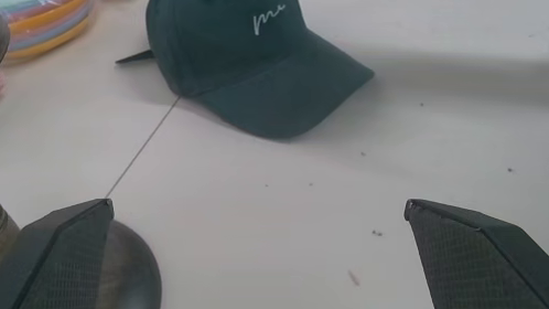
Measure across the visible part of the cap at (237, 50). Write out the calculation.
Physical span ≈ 14.9 cm
Edges: (183, 96), (297, 0)
Span in pixels = √((297 - 183)² + (96 - 0)²) = 149 px
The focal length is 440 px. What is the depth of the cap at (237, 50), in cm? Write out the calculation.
Depth = focal length × physical span / span in pixels = 440 × 14.9 / 149 = 44.0 cm
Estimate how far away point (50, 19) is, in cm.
51.9
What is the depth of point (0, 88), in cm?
48.5
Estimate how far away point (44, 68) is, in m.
0.532
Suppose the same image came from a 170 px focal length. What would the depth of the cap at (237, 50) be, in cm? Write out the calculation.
Depth = focal length × physical span / span in pixels = 170 × 14.9 / 149 = 17.0 cm
